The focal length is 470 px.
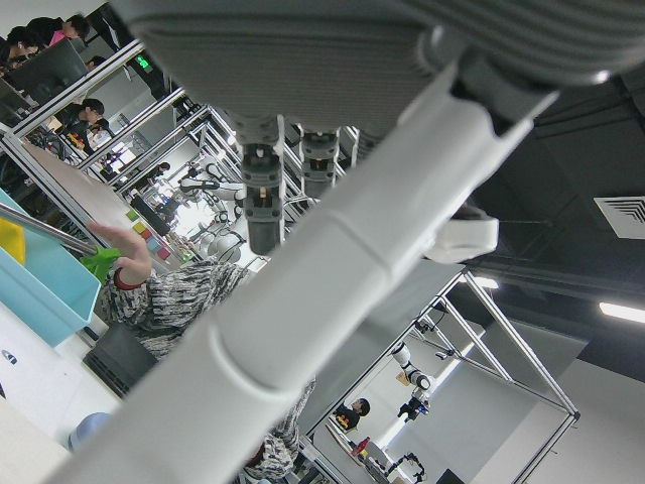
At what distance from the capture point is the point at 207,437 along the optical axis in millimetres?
58

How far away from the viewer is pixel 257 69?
3.34 inches

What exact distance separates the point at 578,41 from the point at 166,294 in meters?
1.123

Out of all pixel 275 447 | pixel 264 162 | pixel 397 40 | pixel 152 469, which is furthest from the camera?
pixel 275 447

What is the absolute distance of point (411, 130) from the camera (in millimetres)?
70

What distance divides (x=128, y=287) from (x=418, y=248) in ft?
3.542

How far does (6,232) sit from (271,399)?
2.966 feet

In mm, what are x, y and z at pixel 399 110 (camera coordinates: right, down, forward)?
(16, -27, 98)

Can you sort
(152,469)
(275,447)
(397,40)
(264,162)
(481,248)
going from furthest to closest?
(275,447)
(264,162)
(481,248)
(397,40)
(152,469)

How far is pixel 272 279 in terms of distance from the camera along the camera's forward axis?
0.063 m

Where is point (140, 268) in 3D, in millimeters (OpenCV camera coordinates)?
(-413, 65, 1048)

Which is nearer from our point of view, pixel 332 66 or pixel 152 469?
pixel 152 469

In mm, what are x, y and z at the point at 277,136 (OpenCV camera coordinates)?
(-14, -32, 143)

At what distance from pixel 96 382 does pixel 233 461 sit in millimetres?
840

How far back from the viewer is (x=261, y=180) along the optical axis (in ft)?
0.616

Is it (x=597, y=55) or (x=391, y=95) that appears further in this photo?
(x=391, y=95)

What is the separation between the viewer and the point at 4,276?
0.669 m

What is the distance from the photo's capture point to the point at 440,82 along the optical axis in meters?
0.073

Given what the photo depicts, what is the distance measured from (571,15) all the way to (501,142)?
0.066 ft

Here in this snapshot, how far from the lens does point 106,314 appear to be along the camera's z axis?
1056mm

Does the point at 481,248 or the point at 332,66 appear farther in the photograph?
the point at 481,248

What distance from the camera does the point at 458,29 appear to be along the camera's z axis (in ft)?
0.211
